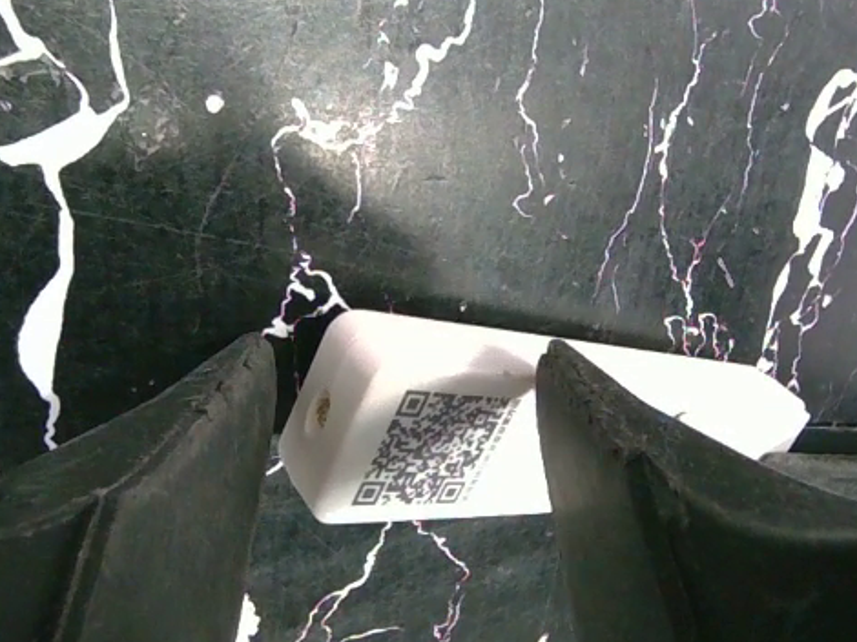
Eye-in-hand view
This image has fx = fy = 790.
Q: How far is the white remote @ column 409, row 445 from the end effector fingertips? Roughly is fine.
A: 2 cm
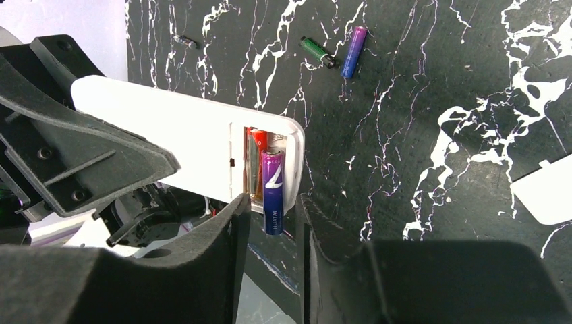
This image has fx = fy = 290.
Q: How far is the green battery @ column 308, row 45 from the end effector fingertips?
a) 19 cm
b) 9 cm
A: a) 19 cm
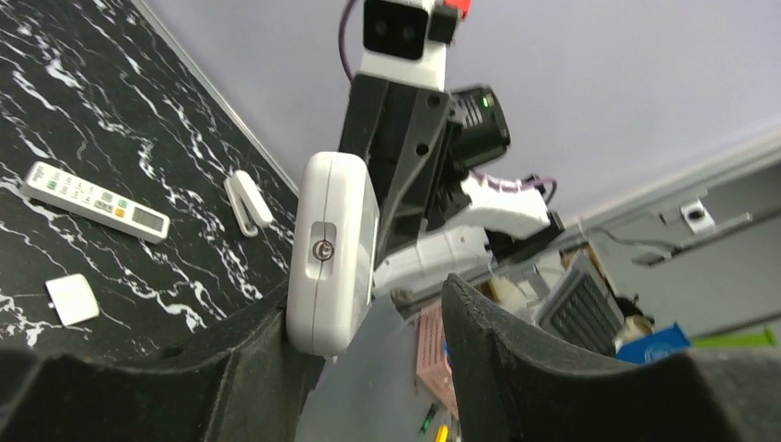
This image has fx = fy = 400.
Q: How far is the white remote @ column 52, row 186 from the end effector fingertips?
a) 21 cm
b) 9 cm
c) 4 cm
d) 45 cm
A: d) 45 cm
